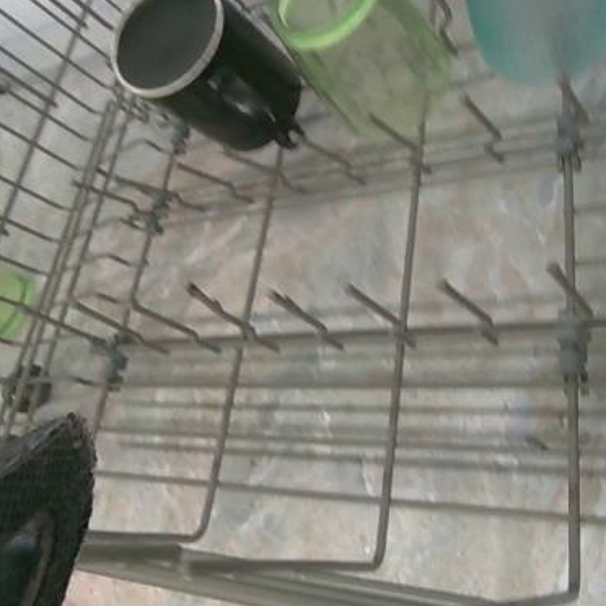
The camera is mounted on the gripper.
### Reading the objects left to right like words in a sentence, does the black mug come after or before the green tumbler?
before

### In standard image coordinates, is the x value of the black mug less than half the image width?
yes

